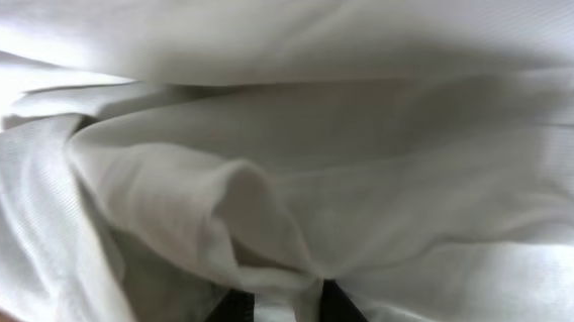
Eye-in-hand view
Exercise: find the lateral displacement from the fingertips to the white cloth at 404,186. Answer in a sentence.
Measured left/right from the fingertips, the white cloth at 404,186 sits 3.4cm right.

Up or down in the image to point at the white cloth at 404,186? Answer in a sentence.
In the camera picture, the vertical way to aim at the white cloth at 404,186 is up.

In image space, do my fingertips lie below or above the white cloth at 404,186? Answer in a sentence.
The fingertips appear below the white cloth at 404,186 in the photo.

